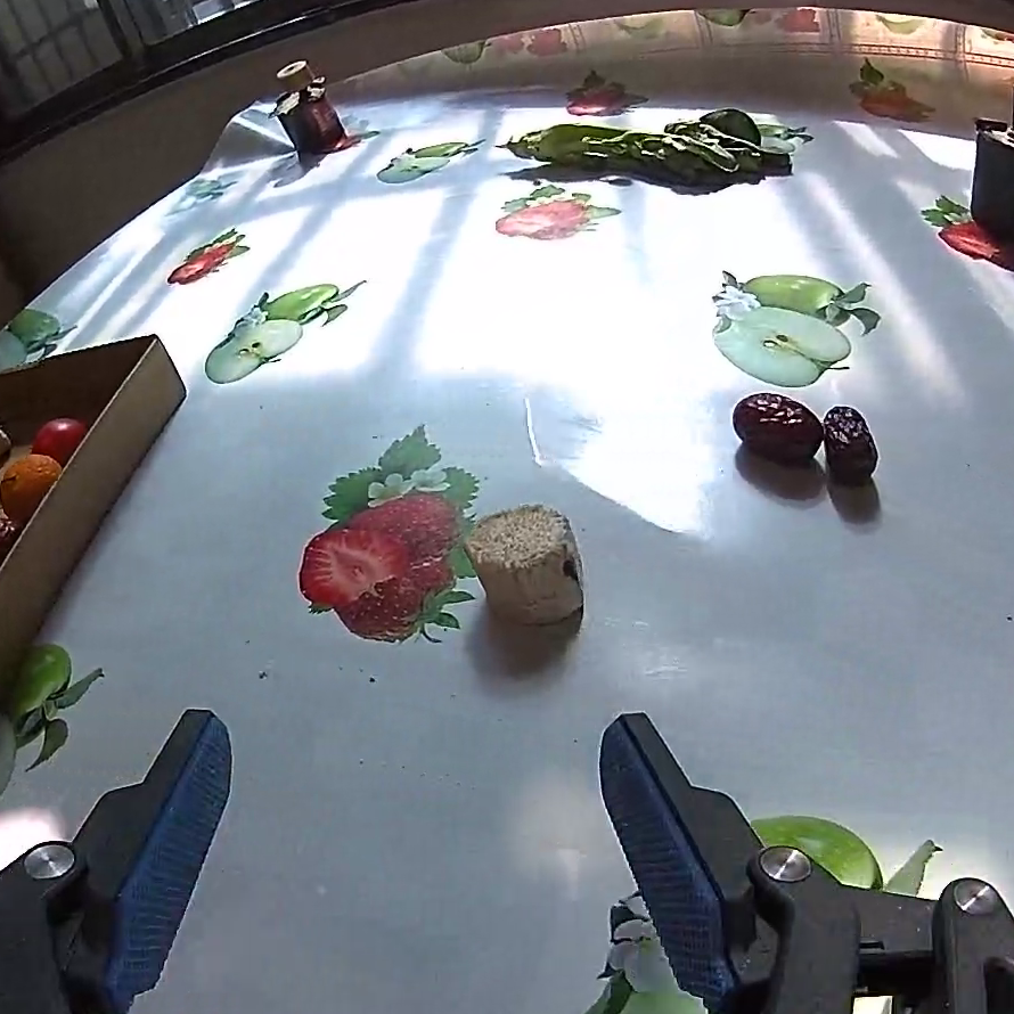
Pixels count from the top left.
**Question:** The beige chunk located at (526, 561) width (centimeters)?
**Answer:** Around 2.8 cm.

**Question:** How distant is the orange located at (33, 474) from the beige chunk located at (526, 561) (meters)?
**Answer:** Around 0.236 m.

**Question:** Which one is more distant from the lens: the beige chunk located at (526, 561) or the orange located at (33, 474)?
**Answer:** The orange.

